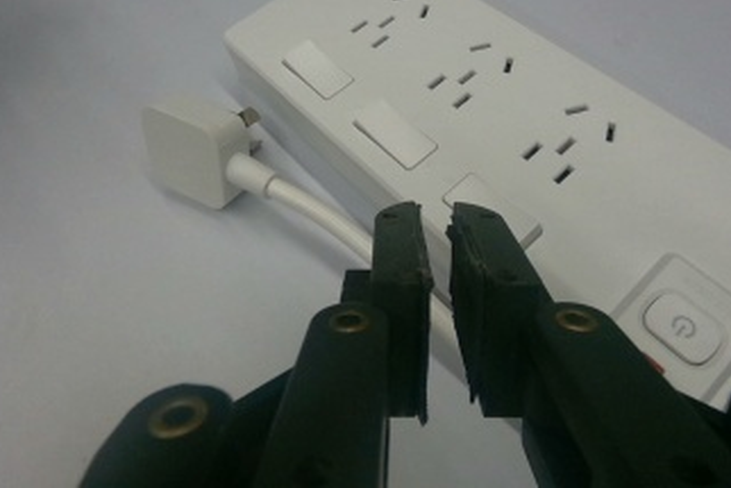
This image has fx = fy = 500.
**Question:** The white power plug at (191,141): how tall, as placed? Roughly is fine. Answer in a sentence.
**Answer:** Its top is 36 millimeters up.

